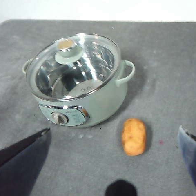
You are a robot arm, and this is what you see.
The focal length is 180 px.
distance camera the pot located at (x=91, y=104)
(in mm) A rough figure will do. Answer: The depth is 405 millimeters.
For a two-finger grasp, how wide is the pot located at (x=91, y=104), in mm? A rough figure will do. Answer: Roughly 232 millimeters.
